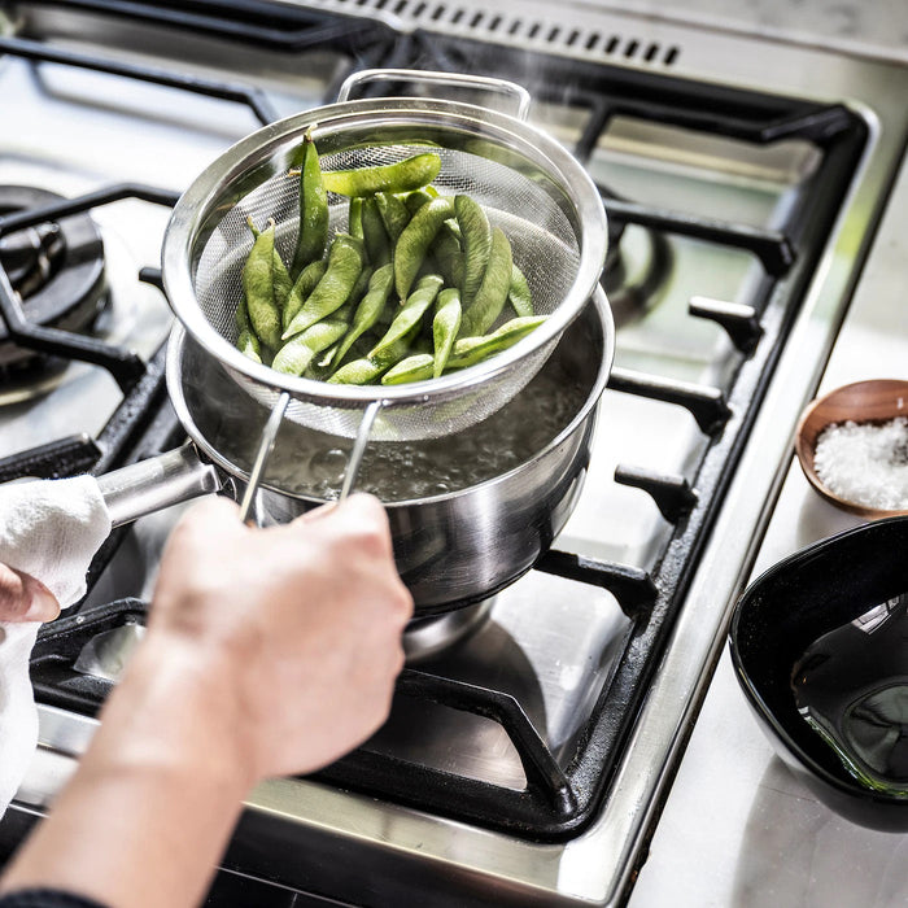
Query: What's the minimum gripper opening that fits around the green soybean pod seen at (310, 209)? Give it in cm. Answer in a sentence.
Result: The green soybean pod seen at (310, 209) is approximately 1.2 centimetres in width.
Query: What's the minimum gripper opening that fits around the stainless steel colander? Give it in cm. Answer in a sentence.
Result: The stainless steel colander is approximately 18.8 centimetres in width.
Query: Depth of the stainless steel saucepan from the viewer? Give it in cm. Answer in a sentence.
Result: The picture puts the stainless steel saucepan at a depth of 65.9 centimetres.
